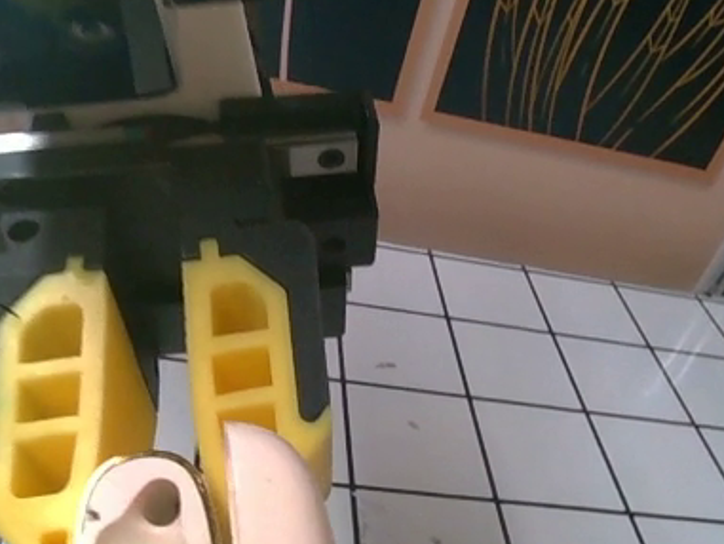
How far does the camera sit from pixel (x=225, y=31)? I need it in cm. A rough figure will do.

15 centimetres.

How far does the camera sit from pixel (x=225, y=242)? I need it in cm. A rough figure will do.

15 centimetres.

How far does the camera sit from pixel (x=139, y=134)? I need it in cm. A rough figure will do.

16 centimetres.

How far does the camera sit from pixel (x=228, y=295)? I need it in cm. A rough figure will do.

15 centimetres.

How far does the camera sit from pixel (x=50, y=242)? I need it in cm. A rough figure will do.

15 centimetres.

